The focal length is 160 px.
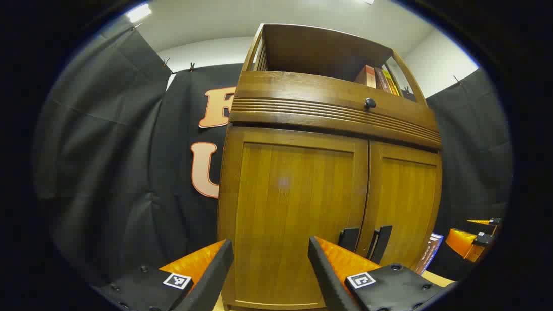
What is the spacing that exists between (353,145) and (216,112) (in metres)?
0.799

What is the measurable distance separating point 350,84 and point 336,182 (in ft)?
0.877

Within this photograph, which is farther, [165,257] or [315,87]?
[165,257]

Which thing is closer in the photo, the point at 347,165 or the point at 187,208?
the point at 347,165

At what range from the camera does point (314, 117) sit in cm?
30.4

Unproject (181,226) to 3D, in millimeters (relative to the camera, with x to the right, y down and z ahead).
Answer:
(-592, 495, 783)

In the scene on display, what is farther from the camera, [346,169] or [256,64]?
[256,64]

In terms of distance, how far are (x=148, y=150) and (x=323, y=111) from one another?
94.0cm

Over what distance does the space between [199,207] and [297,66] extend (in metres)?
1.051

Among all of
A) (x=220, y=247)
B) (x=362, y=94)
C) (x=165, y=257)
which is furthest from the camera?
(x=165, y=257)

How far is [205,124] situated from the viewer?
85.2cm

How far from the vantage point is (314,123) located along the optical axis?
0.301m

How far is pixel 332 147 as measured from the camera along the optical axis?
298 millimetres

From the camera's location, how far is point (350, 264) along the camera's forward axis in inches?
3.19

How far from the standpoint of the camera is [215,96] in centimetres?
89.3

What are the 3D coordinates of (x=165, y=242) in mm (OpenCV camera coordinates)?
(-673, 591, 667)

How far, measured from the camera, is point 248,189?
278mm

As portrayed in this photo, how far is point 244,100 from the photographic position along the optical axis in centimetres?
31.1

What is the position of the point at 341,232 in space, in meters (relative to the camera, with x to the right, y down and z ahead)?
(0.123, 0.158, 0.248)

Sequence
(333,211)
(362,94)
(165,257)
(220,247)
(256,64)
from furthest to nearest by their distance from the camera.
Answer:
(165,257), (256,64), (362,94), (333,211), (220,247)

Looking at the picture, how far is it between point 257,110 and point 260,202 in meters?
0.198

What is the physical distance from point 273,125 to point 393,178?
28.9cm

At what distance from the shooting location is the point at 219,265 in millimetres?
90
